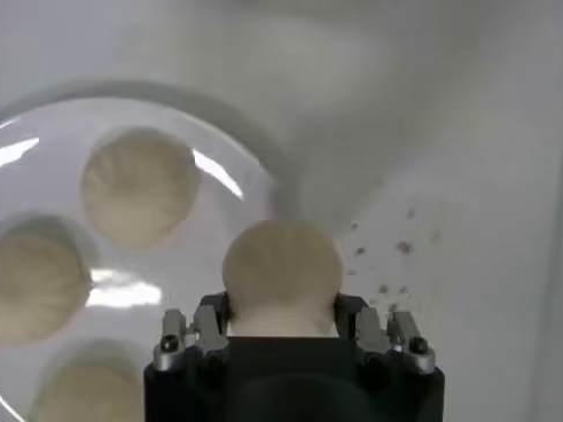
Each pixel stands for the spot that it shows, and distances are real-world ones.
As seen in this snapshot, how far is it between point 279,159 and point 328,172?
0.049 metres

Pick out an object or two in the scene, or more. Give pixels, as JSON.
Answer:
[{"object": "cream-white baozi", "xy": [282, 275]}]

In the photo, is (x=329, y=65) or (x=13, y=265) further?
(x=329, y=65)

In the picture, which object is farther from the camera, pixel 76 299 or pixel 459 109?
pixel 459 109

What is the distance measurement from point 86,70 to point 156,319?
228 millimetres

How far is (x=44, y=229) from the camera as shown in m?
0.310

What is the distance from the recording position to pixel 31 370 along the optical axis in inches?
12.17

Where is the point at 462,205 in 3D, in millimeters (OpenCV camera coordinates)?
(184, -5, 390)

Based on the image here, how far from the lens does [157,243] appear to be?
330mm

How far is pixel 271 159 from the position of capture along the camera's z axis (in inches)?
13.81

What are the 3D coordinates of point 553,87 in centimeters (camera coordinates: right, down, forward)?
(28.5, -13.0, 40.7)

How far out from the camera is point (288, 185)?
0.354 metres

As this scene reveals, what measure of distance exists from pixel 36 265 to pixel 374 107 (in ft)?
1.115

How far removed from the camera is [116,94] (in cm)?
32.3

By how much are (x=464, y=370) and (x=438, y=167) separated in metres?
0.210

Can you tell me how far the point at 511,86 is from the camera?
0.398 m

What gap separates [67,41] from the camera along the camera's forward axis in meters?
0.316
